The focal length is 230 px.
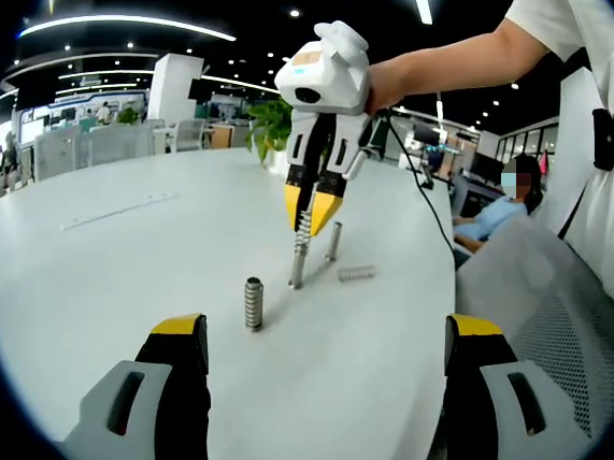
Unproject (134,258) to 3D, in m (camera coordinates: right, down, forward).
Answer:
(-0.238, 0.041, 0.247)

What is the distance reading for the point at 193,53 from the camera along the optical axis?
380.2 cm

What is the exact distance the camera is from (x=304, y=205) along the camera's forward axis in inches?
9.27

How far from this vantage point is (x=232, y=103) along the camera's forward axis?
17.798 ft

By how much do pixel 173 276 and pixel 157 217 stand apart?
7.14 inches

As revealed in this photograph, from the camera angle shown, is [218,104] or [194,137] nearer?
[194,137]

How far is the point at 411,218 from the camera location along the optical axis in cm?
57.9

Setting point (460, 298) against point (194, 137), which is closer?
point (460, 298)

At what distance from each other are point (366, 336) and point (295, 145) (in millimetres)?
210

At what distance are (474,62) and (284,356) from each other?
0.383 meters

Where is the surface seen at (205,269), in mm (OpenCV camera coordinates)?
(-128, 50, 266)

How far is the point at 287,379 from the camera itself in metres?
0.157

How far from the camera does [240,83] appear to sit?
5267 millimetres

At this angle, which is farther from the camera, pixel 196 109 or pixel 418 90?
pixel 196 109

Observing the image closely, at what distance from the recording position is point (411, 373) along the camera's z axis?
6.61 inches

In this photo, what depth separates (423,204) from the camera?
2.447ft

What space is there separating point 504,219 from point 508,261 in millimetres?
790
